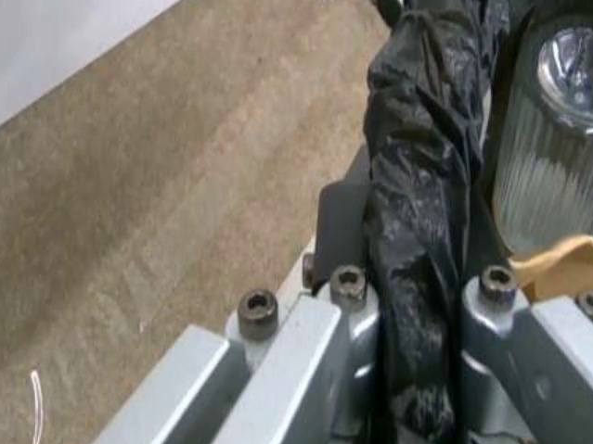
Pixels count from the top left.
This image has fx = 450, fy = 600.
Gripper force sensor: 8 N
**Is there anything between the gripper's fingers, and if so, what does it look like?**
Yes, a long, crinkled piece of shiny black plastic, like a bunched-up bag, is between them.

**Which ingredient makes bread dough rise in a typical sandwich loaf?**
Yeast

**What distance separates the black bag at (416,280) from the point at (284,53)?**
Roughly 69.6 cm

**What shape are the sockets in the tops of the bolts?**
Hexagonal

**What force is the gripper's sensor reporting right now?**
8 N

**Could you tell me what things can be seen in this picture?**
There's crinkled black plastic, a clear ribbed container, a tan curved object, metal gripper parts with bolts, a brown carpet-like surface and a pale area in the corner.

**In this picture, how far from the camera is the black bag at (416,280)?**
Roughly 9.8 cm

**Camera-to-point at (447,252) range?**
Roughly 9.9 cm

